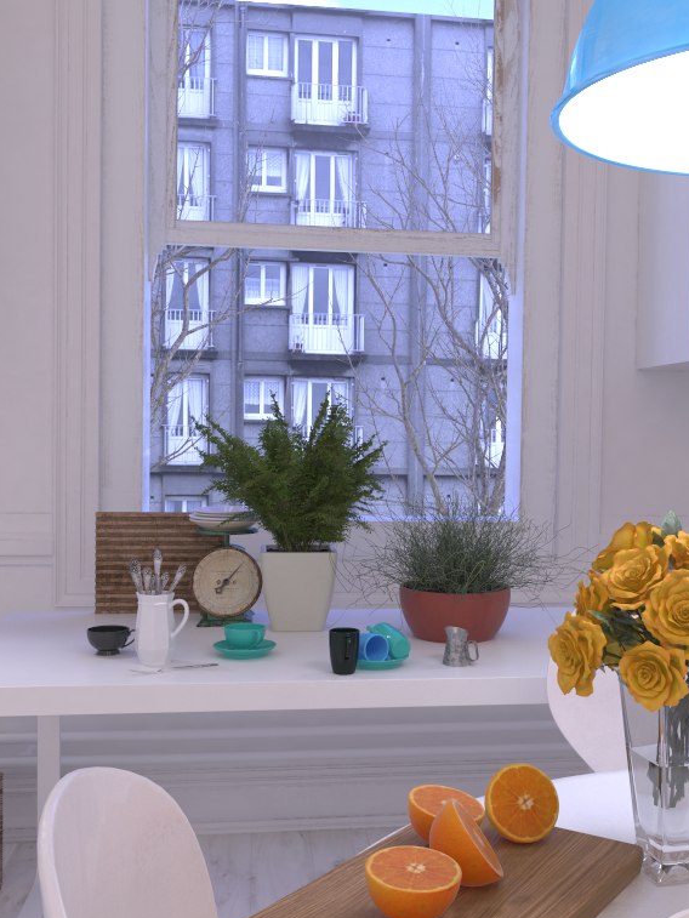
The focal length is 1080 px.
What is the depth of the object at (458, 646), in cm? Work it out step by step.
Endpoints: (460, 627), (460, 666)
Real size: about 7.4 cm
Size in pixels = 666 - 627 = 39 px
Distance from the camera = focal length * real size / size in pixels = 1080 * 7.4 / 39 = 204.9 cm
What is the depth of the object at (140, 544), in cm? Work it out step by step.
Endpoints: (95, 543), (223, 543)
Real size: about 30.1 cm
Size in pixels = 223 - 95 = 128 px
Distance from the camera = focal length * real size / size in pixels = 1080 * 30.1 / 128 = 254.0 cm
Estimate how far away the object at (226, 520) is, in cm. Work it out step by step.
Endpoints: (189, 519), (255, 519)
Real size: about 15.2 cm
Size in pixels = 255 - 189 = 66 px
Distance from the camera = focal length * real size / size in pixels = 1080 * 15.2 / 66 = 248.7 cm
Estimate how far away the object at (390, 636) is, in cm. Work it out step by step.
Endpoints: (378, 623), (406, 658)
Real size: about 8.3 cm
Size in pixels = sqrt((406 - 378)^2 + (658 - 623)^2) = 45 px
Distance from the camera = focal length * real size / size in pixels = 1080 * 8.3 / 45 = 199.2 cm
